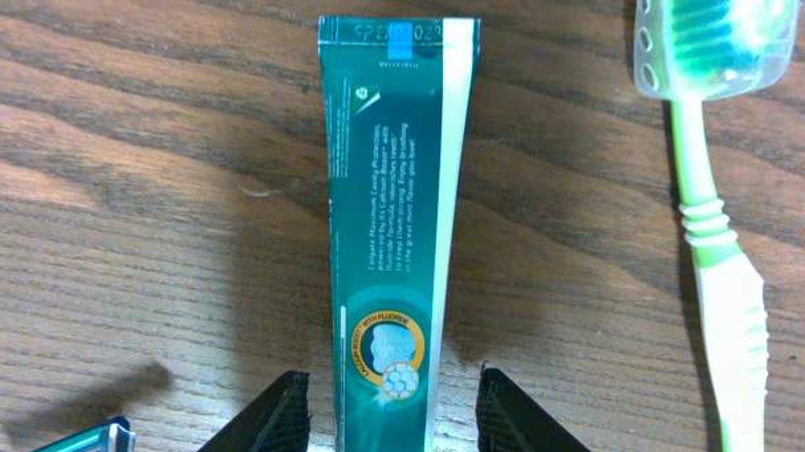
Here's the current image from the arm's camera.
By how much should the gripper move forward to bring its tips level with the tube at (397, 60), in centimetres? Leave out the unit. 1.3
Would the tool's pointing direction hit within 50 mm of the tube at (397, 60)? nope
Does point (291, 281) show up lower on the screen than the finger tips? nope
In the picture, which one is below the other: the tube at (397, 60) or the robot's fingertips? the robot's fingertips
